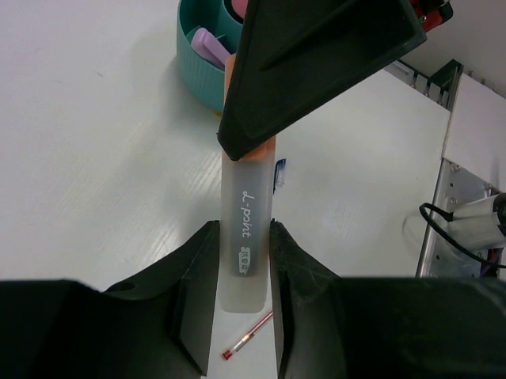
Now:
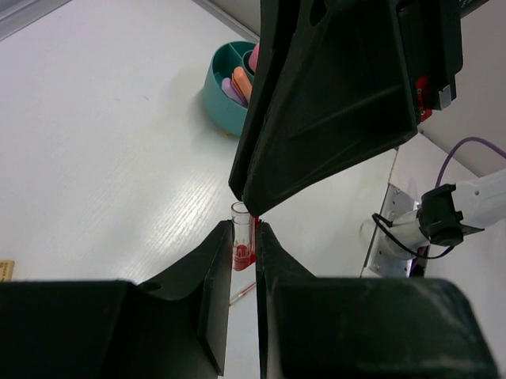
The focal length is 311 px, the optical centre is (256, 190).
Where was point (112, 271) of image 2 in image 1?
hidden
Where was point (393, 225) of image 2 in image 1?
[455, 218]
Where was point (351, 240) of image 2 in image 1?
[395, 243]
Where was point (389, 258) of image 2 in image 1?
[451, 264]
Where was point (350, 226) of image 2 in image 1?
[393, 225]
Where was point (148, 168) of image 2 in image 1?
[107, 174]
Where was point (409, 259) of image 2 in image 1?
[477, 264]
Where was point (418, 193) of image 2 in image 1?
[483, 169]
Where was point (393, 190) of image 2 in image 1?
[450, 167]
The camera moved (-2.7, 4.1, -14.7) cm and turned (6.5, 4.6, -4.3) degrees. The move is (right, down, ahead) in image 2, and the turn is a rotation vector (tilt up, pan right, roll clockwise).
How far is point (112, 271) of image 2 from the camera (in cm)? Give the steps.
In image 1: hidden, so can't triangulate
Estimated depth: about 40.9 cm
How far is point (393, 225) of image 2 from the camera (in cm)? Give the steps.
In image 1: (455, 218)
Lens distortion: small
With the camera's turn undone = (455, 218) rotated by (-6.5, -4.6, 4.3) degrees = (421, 266)
Disparity in y = 266 - 225 = 41 px
Pixels from centre = 266 - 190 = 76 px
Depth = (focal length * move down - pixels from centre * move ahead) / disparity = (311 * 4.1 - 76 * (-14.7)) / 41 = (1275.1 - (-1117.2)) / 41 = 2392.3 / 41 = 58.3 cm
